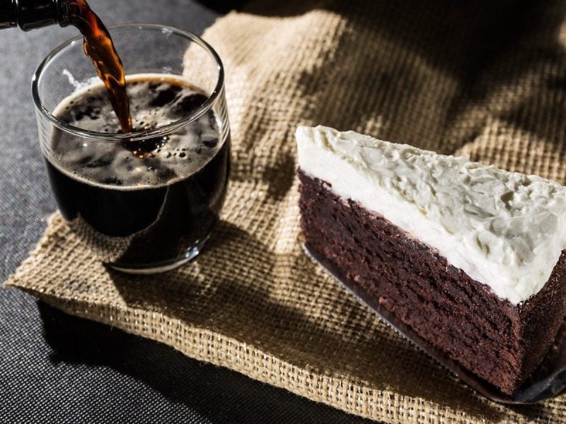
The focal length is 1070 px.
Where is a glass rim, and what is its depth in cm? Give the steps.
Position in the image: (136, 133)
Edges: (33, 101), (223, 78)
Apparent size = √((223 − 33)² + (101 − 78)²) = 191 px
Actual size ≈ 7.7 cm
Depth = focal length × actual size / apparent size = 1070 × 7.7 / 191 = 43.1 cm
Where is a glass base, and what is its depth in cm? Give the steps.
Position in the image: (163, 265)
Edges: (107, 266), (206, 243)
Apparent size = √((206 − 107)² + (266 − 243)²) = 102 px
Actual size ≈ 4.6 cm
Depth = focal length × actual size / apparent size = 1070 × 4.6 / 102 = 48.3 cm
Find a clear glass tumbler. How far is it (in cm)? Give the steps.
Position in the image: (123, 177)
Edges: (127, 26), (148, 272)
Apparent size = √((148 − 127)² + (272 − 26)²) = 247 px
Actual size ≈ 10.4 cm
Depth = focal length × actual size / apparent size = 1070 × 10.4 / 247 = 45.1 cm
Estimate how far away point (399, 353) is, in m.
0.45
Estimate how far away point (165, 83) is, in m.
0.47
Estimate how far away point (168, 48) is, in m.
0.48
